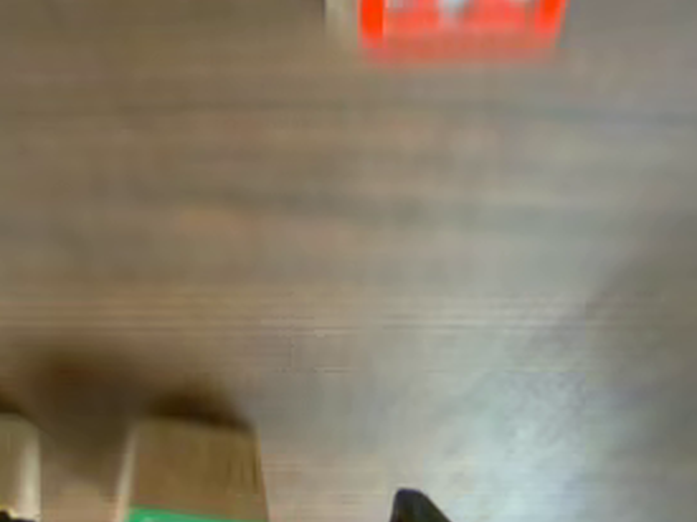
<question>Depth of point [513, 300] from the viewer?</question>
<answer>Approximately 17.9 centimetres.</answer>
<question>Out of point [530, 518] and point [176, 454], which is closer in?</question>
<answer>Point [176, 454].</answer>
<question>Point [102, 239] or point [386, 409]: which one is nearer the camera?</question>
<answer>Point [102, 239].</answer>
